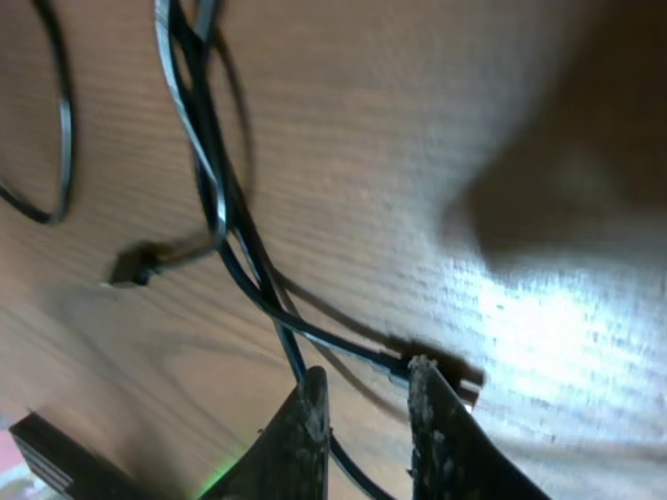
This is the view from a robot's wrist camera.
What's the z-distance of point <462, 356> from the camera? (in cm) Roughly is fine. 13 centimetres
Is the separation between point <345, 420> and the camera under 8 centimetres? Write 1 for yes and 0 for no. 0
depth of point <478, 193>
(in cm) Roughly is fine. 10 centimetres
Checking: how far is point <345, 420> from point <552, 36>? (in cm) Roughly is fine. 14 centimetres
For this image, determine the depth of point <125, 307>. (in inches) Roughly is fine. 9 inches
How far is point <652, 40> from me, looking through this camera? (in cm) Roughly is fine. 7 centimetres
